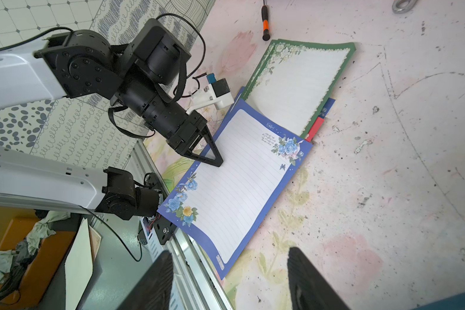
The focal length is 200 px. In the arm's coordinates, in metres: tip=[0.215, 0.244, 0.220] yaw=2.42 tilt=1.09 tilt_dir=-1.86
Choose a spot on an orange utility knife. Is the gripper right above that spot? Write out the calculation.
Orange utility knife: pixel (400, 8)
Where the gripper would land: (335, 258)
Offset right in the picture: about 0.147 m
Offset up in the picture: about 0.280 m
Picture right, in the arm's axes = (cos(yaw), sin(yaw)) = (cos(2.42), sin(2.42)) = (-0.751, 0.661)
Picture up, in the arm's axes = (-sin(yaw), cos(yaw)) = (-0.661, -0.751)
Move = offset right * picture right + offset up * picture up = 0.147 * (-0.751, 0.661) + 0.280 * (-0.661, -0.751) = (-0.295, -0.113) m
New position = tip + move = (0.215, 0.244) + (-0.295, -0.113) = (-0.080, 0.131) m
Distance to move = sqrt((-0.295)^2 + (-0.113)^2) = 0.316 m
Lined up (within 0.02 m)? 0.316 >= 0.02, so no
